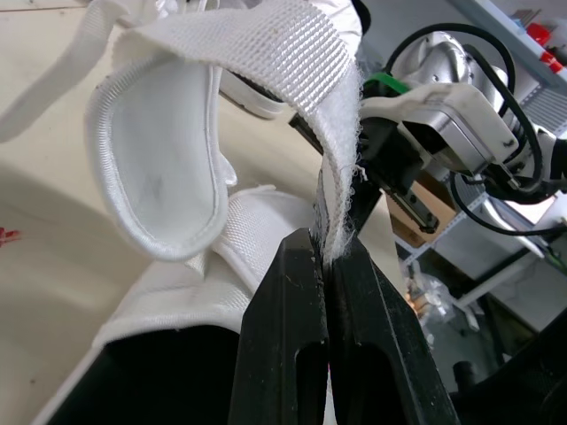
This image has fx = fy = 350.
1. Compute the norm of the vector from the surface at column 245, row 222 to the surface at column 179, row 140.
4.2 cm
2. The surface at column 245, row 222 vs the surface at column 495, row 92, which is nearer the lens?
the surface at column 245, row 222
3. i need the depth for the surface at column 353, row 253
7.5 cm
4. The surface at column 179, row 140 is how far from the camera?
11.4 cm
5. how far is it the surface at column 56, row 191 to the surface at column 330, row 143
15.5 cm
6. Does the surface at column 56, row 191 sit beyond the 30 cm mark from the camera?
no
7. Estimate the distance from the camera to the surface at column 207, row 183.
12.7 cm
